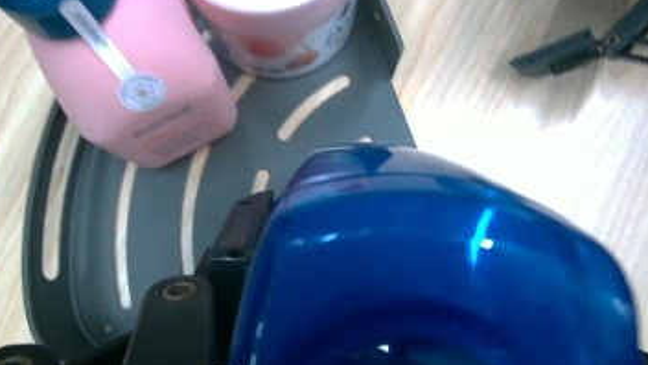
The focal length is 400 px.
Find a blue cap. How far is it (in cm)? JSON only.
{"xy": [43, 13], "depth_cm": 12.1}
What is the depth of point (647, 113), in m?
0.236
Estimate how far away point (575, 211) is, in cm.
23.1
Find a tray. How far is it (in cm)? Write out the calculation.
Position in the image: (135, 227)
Edge pixels: (24, 247), (400, 107)
Size in pixels = √((400 - 24)² + (247 - 107)²) = 401 px
Real size ≈ 21.9 cm
Depth = focal length × real size / size in pixels = 400 × 21.9 / 401 = 21.8 cm
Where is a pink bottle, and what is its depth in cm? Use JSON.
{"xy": [124, 56], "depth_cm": 14.5}
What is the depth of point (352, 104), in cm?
24.2
